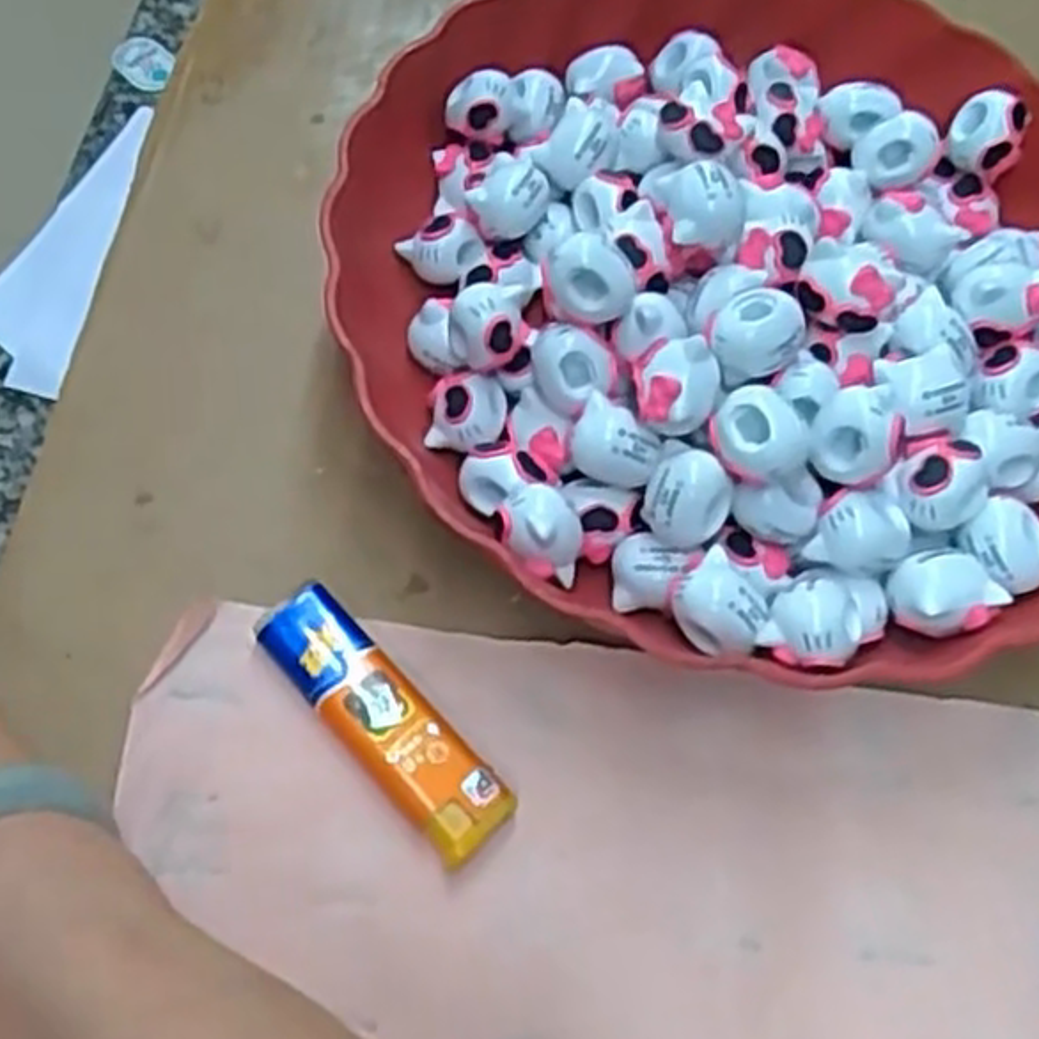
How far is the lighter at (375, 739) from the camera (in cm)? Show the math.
Edge pixels: (283, 602), (488, 842)
Real span: about 8.1 cm
Span in pixels = sqrt((488 - 283)^2 + (842 - 602)^2) = 316 px
Focal length: about 1220 px
Depth = focal length * real span / span in pixels = 1220 * 8.1 / 316 = 31.3 cm
